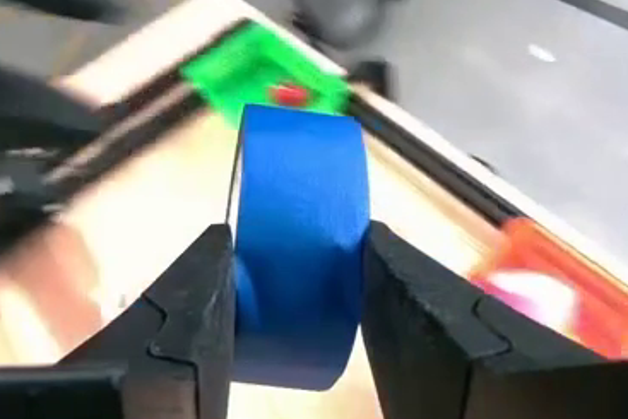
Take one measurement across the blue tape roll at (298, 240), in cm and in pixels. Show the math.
True span: about 5.5 cm
Edges: (289, 387), (310, 111)
Apparent span = sqrt((310 - 289)^2 + (387 - 111)^2) = 277 px
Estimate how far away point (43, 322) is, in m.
0.533
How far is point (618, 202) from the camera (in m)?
1.378
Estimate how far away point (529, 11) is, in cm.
183.6
